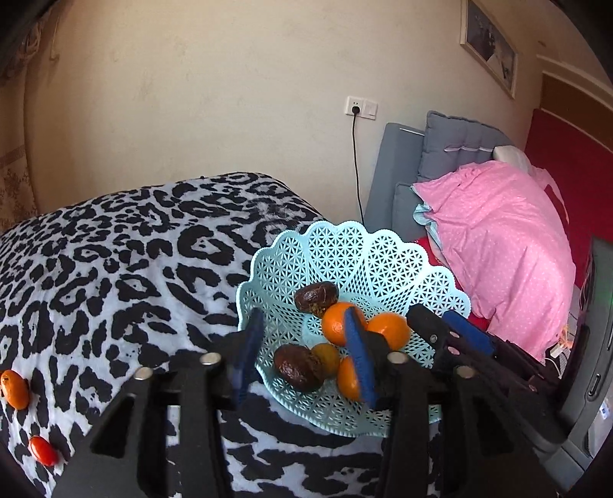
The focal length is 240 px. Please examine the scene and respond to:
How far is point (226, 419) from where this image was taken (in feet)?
0.45

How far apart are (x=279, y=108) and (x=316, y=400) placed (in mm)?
971

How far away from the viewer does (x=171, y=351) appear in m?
0.17

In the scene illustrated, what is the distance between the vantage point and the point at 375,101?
0.94 metres

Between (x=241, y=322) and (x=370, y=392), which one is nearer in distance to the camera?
(x=370, y=392)

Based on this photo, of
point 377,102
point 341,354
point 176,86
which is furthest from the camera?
point 377,102

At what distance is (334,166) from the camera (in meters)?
1.07

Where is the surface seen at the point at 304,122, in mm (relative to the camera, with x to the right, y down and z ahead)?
(5, -558, 893)

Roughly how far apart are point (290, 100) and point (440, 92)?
98.8 centimetres

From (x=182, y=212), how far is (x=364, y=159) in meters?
1.02

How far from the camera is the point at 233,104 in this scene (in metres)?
0.74

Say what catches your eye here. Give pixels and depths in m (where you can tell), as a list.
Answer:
- wall socket (352, 101): 0.905 m
- small red tomato (43, 451)
- pink blanket (498, 238): 0.675 m
- pale blue lattice basket (345, 253): 0.265 m

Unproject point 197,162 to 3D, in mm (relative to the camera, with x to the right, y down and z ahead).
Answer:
(-421, -357, 816)

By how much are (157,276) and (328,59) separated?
103.0 centimetres

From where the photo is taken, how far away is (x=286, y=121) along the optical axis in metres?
0.86

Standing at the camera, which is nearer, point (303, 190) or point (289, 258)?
point (289, 258)

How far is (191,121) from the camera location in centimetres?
71.2

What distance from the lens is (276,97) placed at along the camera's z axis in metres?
0.79
